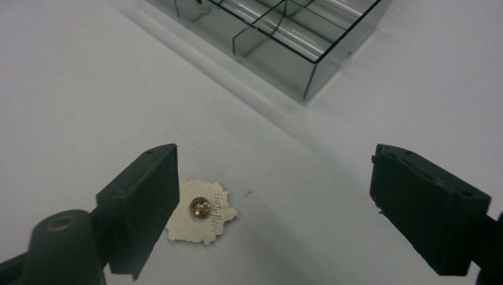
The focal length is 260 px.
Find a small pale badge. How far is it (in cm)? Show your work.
Pixel: (203, 211)
Edge pixels: (199, 242), (205, 181)
Span in pixels = √((205 - 199)² + (242 - 181)²) = 61 px
Physical span ≈ 3.3 cm
Depth = focal length · physical span / span in pixels = 260 · 3.3 / 61 = 14.1 cm
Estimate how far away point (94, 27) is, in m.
0.212
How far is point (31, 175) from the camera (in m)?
0.154
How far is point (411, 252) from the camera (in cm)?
14.1
